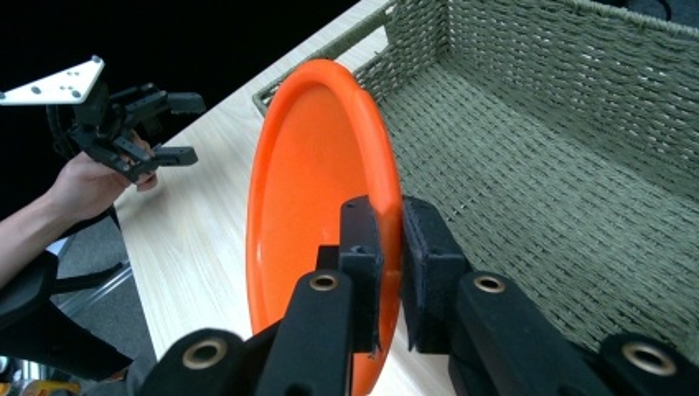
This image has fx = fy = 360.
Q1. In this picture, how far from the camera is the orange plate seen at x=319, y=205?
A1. 19.5 centimetres.

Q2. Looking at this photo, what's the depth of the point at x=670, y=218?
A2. 29.5 centimetres.

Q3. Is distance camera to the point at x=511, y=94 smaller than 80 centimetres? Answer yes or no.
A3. Yes.

